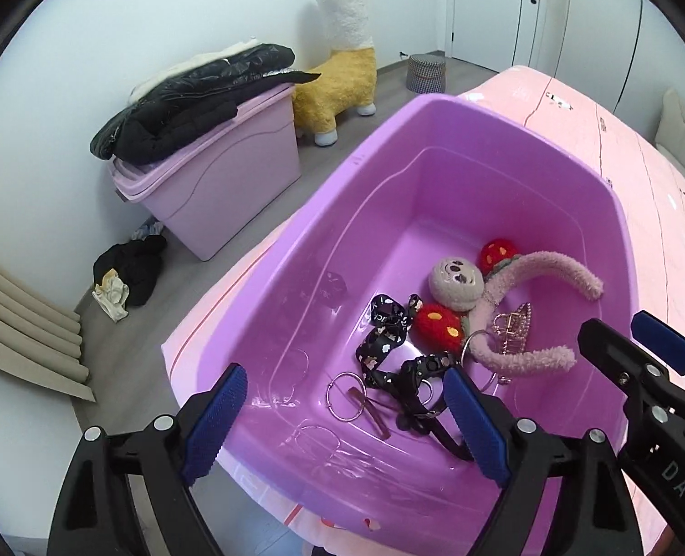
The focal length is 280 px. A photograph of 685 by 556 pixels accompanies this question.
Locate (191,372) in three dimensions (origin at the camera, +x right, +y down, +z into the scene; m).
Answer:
(-0.201, 0.123, 0.317)

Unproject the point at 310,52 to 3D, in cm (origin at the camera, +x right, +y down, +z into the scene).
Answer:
(-19.0, -133.2, 123.8)

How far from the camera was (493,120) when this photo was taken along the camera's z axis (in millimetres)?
230

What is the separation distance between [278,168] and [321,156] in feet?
1.009

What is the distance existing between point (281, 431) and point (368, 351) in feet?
0.497

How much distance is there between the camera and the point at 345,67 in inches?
44.01

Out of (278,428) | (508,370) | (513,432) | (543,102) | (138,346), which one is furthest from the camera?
(138,346)

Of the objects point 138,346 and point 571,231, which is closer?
point 571,231

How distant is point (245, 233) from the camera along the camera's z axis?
1056mm

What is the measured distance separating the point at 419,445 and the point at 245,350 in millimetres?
227

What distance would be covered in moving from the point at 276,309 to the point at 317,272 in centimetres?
4.5

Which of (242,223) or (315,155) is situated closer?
(242,223)

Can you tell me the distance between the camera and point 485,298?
298 mm

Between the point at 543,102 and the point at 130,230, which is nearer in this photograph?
the point at 543,102

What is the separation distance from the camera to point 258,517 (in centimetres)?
54.9

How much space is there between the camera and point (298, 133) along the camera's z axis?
1.263 m

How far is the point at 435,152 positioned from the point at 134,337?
1.182m

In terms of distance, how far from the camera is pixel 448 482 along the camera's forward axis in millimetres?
219

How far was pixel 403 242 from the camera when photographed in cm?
36.7

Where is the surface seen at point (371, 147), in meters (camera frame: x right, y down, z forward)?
(0.021, -0.097, 0.190)

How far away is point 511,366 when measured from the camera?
0.204 metres

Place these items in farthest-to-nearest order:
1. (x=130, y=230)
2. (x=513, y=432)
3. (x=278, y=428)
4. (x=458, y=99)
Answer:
(x=130, y=230) → (x=458, y=99) → (x=278, y=428) → (x=513, y=432)

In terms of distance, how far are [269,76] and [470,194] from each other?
82.8 centimetres
